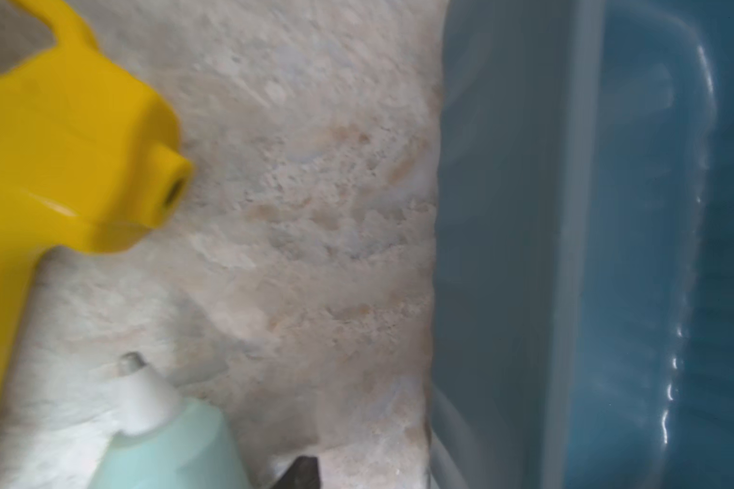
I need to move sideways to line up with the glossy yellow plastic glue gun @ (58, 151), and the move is 7 centimetres left.
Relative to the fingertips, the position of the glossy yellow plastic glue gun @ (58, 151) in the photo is higher.
